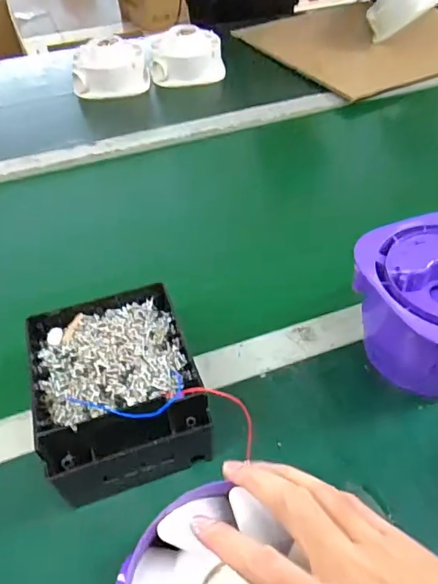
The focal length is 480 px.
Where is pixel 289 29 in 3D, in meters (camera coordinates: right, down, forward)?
(0.153, -0.571, 1.036)

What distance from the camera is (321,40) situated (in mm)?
1010

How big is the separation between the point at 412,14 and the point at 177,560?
1.070 m

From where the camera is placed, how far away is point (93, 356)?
36.7 cm

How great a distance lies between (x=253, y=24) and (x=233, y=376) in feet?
3.017

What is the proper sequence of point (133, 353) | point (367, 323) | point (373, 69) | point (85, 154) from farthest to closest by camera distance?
point (373, 69) > point (85, 154) > point (367, 323) > point (133, 353)

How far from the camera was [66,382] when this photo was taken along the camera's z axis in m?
0.361

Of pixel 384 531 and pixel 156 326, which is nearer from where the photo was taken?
pixel 384 531

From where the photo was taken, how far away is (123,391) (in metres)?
0.349

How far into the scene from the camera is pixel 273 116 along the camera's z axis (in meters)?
0.757

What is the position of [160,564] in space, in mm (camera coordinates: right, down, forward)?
(-32, 151, 263)

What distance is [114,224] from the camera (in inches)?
37.07

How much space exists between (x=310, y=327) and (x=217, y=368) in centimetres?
10.3

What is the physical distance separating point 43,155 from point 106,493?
0.529 m

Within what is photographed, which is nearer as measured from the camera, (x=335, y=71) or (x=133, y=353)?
(x=133, y=353)

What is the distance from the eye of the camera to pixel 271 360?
43.9cm

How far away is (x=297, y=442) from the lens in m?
0.388

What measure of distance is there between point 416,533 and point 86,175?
2.562 feet

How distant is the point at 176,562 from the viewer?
0.869 ft

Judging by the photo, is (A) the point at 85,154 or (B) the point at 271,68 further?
(B) the point at 271,68

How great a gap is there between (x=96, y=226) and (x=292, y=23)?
0.623 m

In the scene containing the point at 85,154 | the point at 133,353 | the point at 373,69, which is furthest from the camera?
the point at 373,69

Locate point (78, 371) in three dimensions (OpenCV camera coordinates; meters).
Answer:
(-0.107, 0.061, 0.364)
